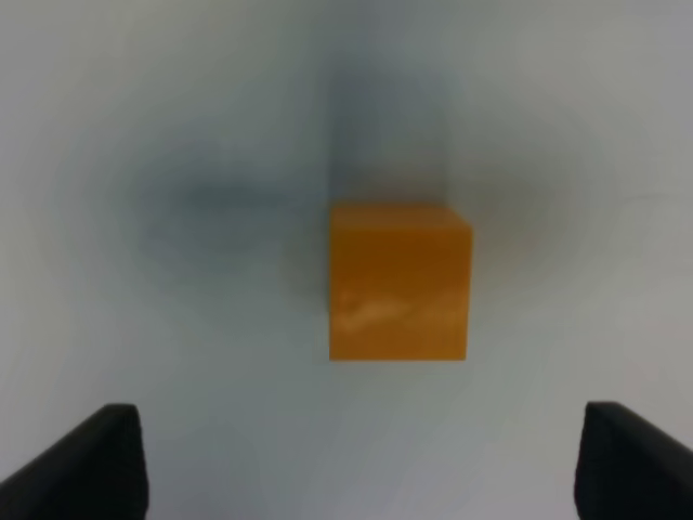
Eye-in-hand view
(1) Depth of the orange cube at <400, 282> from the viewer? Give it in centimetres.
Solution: around 18.3 centimetres
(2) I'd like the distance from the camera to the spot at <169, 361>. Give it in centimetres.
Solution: around 22.4 centimetres
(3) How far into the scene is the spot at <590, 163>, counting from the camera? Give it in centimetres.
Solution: around 21.7 centimetres
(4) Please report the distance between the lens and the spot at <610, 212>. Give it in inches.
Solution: around 8.7 inches
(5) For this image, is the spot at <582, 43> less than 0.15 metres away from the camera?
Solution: no
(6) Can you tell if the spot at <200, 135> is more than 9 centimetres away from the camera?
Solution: yes
